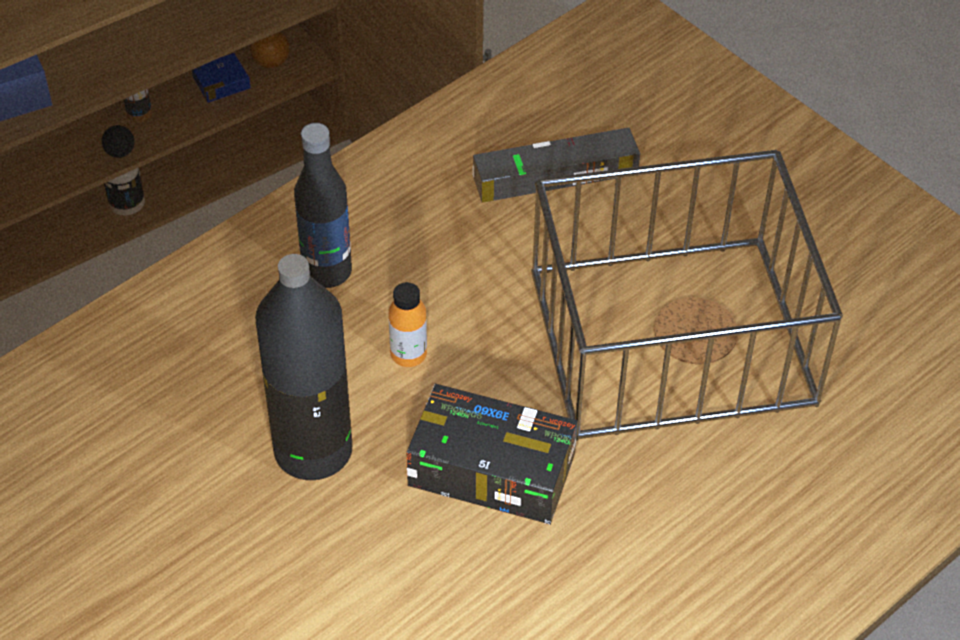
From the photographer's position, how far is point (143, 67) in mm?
3133

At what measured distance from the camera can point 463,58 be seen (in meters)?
2.916

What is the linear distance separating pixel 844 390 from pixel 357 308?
0.571 m

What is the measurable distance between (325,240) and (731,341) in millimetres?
484

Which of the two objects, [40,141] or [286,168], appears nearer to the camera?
[40,141]

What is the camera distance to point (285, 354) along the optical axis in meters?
1.857

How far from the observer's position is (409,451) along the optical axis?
1.976 metres

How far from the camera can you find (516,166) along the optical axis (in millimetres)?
2274

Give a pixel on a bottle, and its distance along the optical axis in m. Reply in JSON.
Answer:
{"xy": [407, 326], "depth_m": 2.071}

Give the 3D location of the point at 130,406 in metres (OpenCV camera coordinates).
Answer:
(-0.394, 0.097, 2.091)

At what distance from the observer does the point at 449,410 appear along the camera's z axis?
2.010 m

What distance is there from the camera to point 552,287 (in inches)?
82.03

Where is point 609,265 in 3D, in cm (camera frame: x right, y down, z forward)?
(15.5, -6.5, 222.6)

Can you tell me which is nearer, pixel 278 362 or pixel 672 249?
pixel 278 362

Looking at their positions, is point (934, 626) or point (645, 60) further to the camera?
point (934, 626)

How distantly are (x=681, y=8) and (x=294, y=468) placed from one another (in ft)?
6.553

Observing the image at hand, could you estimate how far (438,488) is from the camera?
2010 millimetres

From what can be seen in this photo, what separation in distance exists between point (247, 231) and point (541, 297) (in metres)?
0.373
